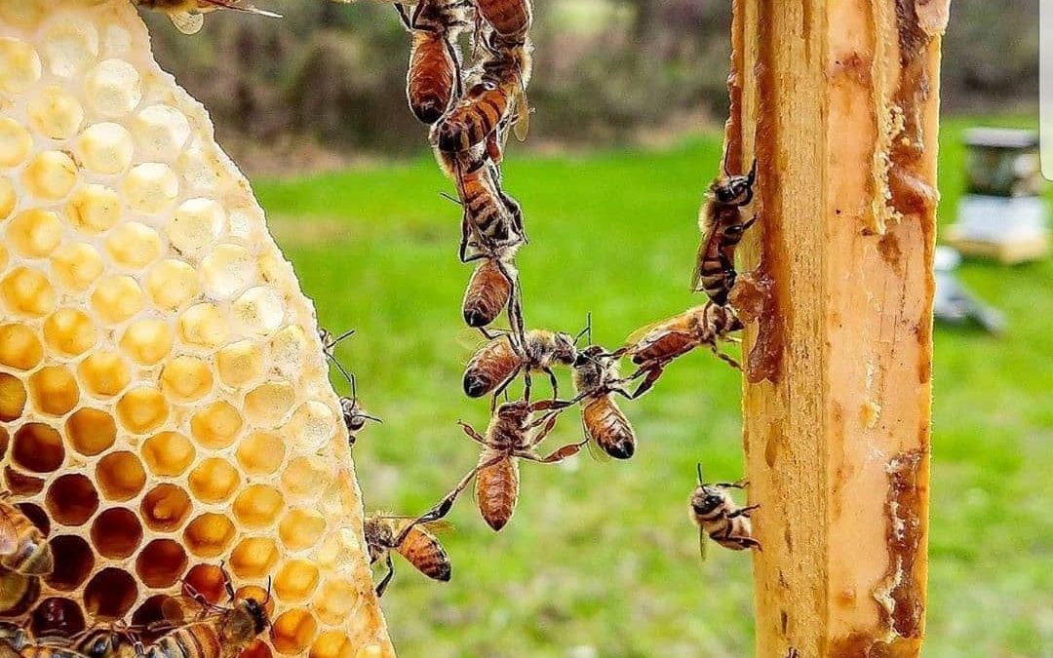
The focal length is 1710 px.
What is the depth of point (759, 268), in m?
0.149
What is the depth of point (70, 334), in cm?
13.7
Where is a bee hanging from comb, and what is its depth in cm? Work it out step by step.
Location: (722, 235)
Edge pixels: (710, 299), (754, 160)
Apparent size = sqrt((754 - 710)**2 + (299 - 160)**2) = 146 px
Physical size ~ 1.3 cm
Distance from the camera = focal length * physical size / apparent size = 1710 * 1.3 / 146 = 15.2 cm
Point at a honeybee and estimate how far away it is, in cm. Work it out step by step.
Location: (507, 457)
Edge pixels: (431, 521), (553, 400)
Apparent size = sqrt((553 - 431)**2 + (521 - 400)**2) = 172 px
Physical size ~ 1.8 cm
Distance from the camera = focal length * physical size / apparent size = 1710 * 1.8 / 172 = 17.9 cm
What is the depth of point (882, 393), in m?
0.142
